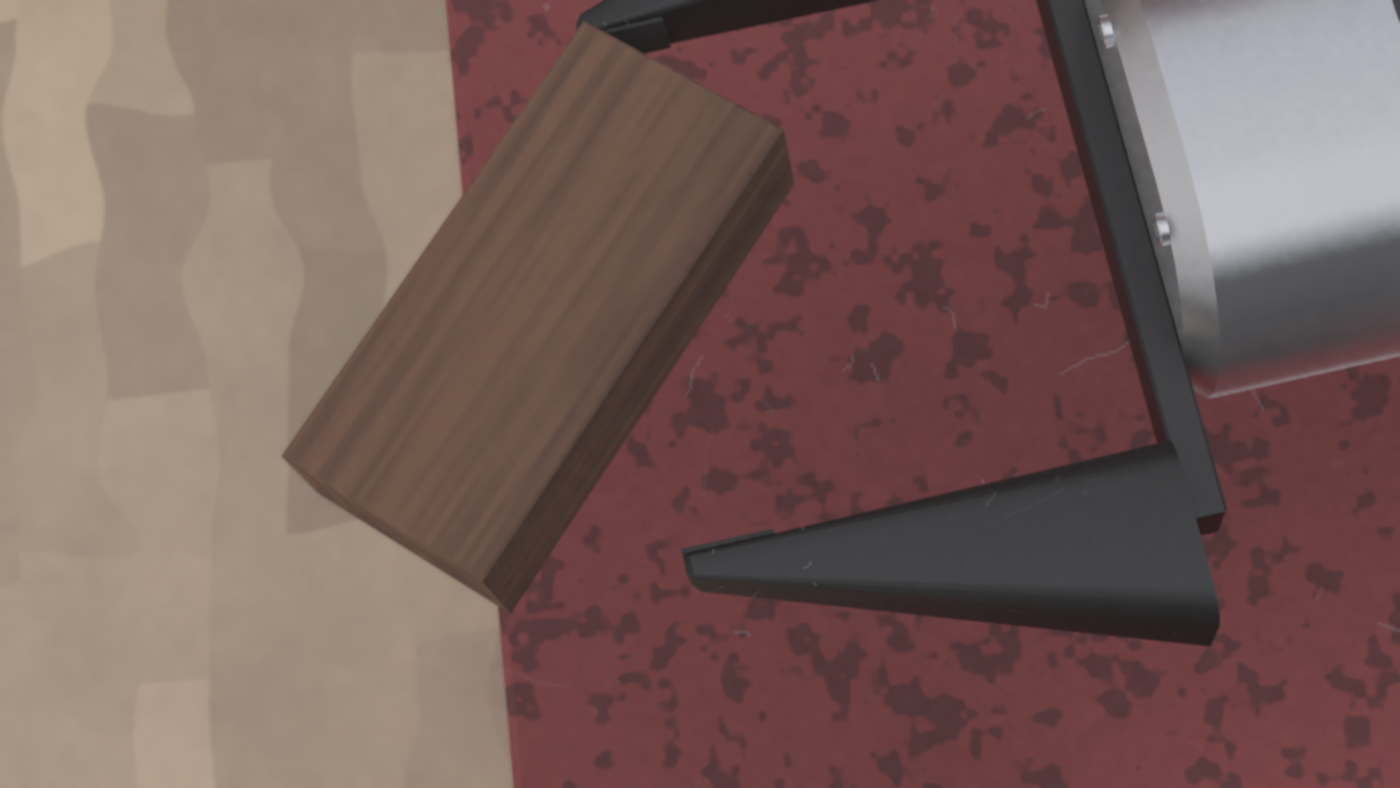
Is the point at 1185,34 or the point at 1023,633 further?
the point at 1023,633

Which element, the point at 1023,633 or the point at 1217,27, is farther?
the point at 1023,633

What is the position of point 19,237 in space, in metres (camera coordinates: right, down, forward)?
(-0.350, -0.080, 1.222)

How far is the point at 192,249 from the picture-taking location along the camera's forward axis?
122.1 centimetres

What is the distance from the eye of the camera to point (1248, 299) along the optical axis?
356 mm

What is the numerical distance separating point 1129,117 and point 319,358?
0.88 metres

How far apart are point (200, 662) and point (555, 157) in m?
0.84

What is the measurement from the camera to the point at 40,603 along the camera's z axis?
1184mm

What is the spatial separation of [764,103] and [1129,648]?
13.9 cm

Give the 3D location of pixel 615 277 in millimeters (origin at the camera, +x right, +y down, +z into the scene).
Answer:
(-13, -18, 377)

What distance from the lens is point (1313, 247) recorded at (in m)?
0.35

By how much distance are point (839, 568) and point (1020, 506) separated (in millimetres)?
29

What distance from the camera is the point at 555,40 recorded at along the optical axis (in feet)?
1.69

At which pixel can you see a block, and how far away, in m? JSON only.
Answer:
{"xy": [545, 314], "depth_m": 0.376}

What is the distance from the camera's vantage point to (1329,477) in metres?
0.50

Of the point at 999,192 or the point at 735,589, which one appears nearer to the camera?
the point at 735,589

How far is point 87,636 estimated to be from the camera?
46.50 inches

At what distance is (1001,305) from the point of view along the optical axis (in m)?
0.50
